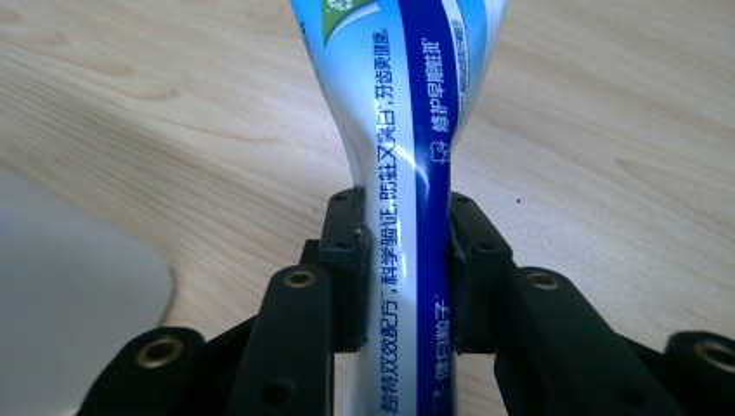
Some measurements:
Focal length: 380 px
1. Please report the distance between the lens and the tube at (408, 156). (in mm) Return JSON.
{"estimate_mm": 79}
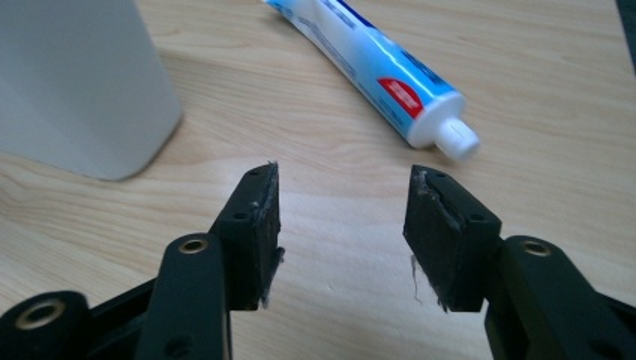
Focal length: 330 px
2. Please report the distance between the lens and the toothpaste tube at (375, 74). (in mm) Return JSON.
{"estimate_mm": 189}
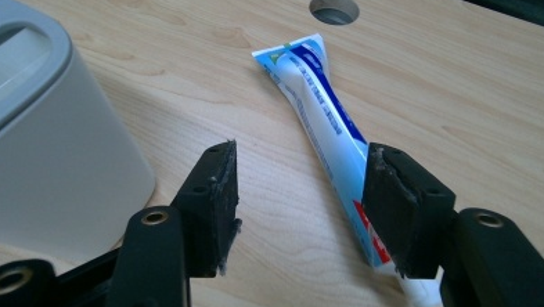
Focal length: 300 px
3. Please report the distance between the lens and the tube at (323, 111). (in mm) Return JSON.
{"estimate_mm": 188}
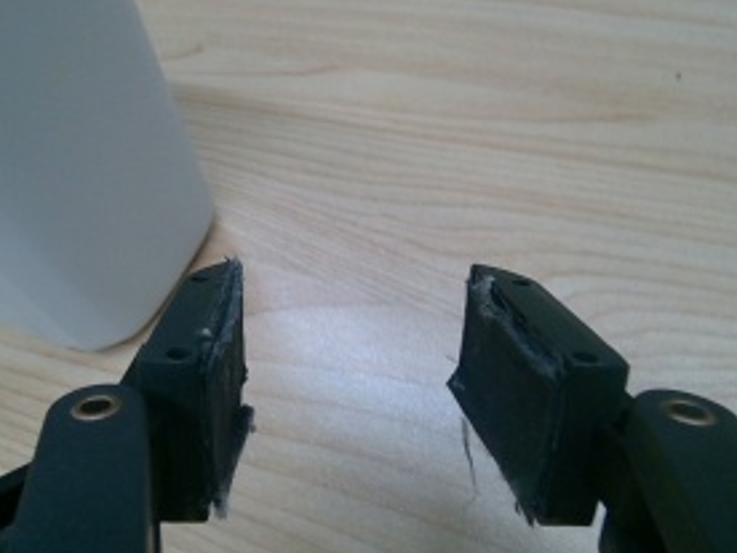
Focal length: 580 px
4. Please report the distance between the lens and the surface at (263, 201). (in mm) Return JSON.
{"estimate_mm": 193}
